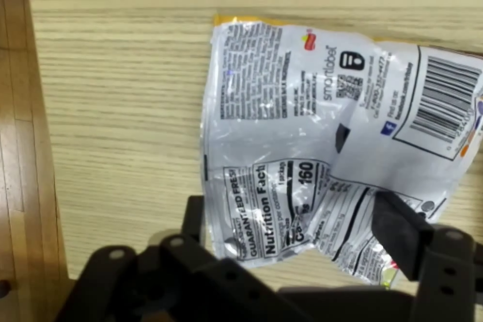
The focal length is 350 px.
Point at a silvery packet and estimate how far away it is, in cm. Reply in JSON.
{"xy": [279, 138], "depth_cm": 15.9}
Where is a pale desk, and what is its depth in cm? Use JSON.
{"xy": [119, 121], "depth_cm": 19.7}
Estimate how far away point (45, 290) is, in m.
1.31
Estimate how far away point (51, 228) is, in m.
1.20
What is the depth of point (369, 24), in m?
0.16
